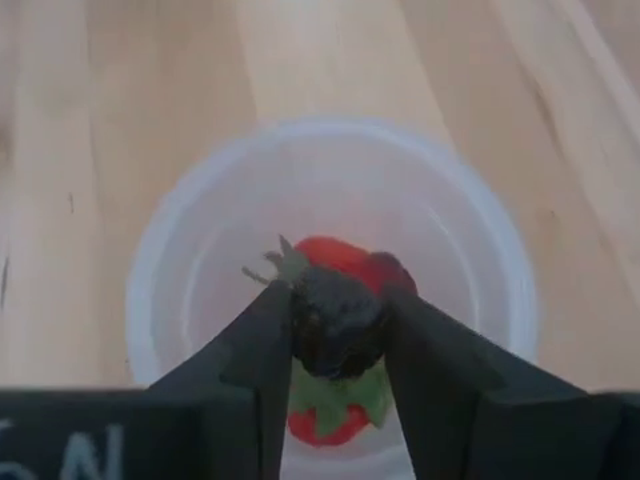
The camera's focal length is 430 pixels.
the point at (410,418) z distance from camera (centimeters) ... 8.6
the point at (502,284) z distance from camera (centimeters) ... 11.0
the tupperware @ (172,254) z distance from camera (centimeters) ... 11.3
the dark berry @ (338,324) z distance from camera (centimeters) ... 9.3
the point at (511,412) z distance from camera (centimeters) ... 5.3
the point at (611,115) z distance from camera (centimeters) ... 21.6
